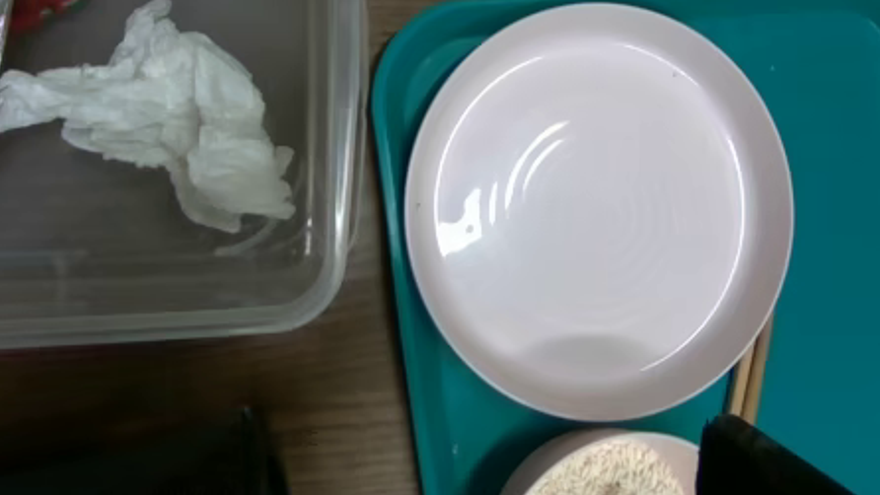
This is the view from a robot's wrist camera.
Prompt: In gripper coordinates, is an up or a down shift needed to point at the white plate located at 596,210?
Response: Down.

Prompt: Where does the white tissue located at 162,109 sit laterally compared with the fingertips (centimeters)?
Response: 11.3 centimeters left.

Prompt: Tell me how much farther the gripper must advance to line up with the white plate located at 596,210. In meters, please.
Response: Approx. 0.201 meters.

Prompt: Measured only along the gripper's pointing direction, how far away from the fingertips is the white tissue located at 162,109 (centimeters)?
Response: Approx. 14.8 centimeters.

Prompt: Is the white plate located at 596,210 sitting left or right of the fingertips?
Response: Right.

